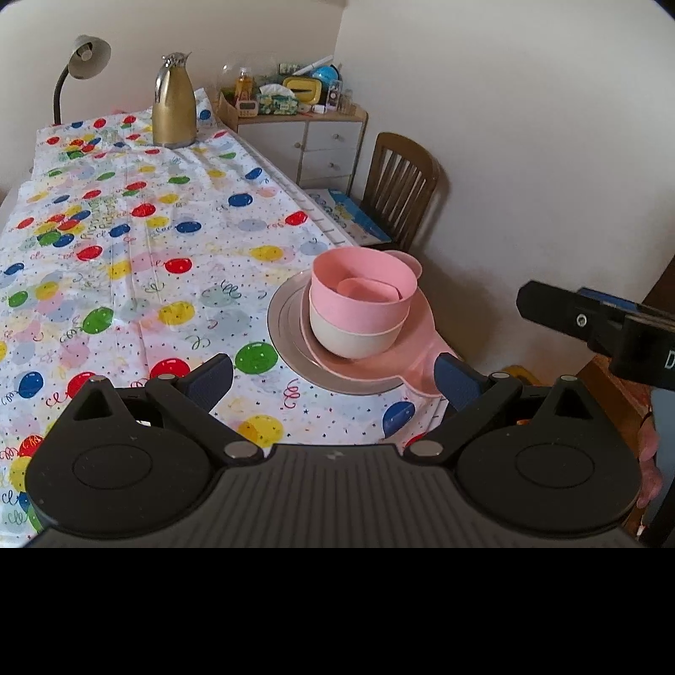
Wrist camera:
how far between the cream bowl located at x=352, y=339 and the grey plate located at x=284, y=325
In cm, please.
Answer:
9.3
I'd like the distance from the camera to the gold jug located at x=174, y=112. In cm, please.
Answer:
71.6
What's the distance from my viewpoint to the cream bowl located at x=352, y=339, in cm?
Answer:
31.4
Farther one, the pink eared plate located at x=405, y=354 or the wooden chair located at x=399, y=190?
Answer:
wooden chair
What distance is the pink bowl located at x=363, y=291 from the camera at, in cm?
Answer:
36.8
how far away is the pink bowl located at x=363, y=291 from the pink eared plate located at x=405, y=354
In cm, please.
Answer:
9.0
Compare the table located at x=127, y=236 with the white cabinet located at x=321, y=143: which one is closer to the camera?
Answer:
table
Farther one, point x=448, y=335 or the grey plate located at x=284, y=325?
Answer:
point x=448, y=335
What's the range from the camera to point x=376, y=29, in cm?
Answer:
103.9
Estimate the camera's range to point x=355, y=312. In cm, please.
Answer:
29.1
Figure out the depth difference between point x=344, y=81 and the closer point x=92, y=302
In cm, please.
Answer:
96.5
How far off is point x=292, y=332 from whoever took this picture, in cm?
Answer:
36.2
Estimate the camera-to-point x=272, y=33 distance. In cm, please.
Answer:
105.1
